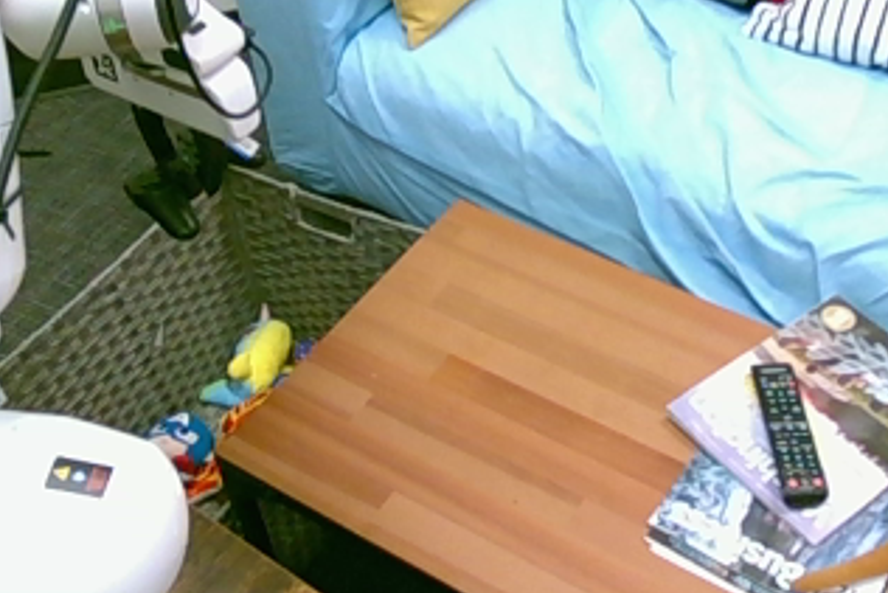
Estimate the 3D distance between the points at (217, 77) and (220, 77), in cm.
0.3
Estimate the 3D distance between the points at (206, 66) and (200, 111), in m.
0.066
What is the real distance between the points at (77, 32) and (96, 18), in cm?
2.0
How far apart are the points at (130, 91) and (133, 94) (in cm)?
0.4
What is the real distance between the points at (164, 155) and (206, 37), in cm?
20.0
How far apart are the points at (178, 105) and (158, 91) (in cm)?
2.4
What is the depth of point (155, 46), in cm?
94.6
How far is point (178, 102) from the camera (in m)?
1.098
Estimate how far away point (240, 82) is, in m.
1.070
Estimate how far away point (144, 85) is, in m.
1.109
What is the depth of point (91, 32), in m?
0.917
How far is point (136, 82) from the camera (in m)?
1.113
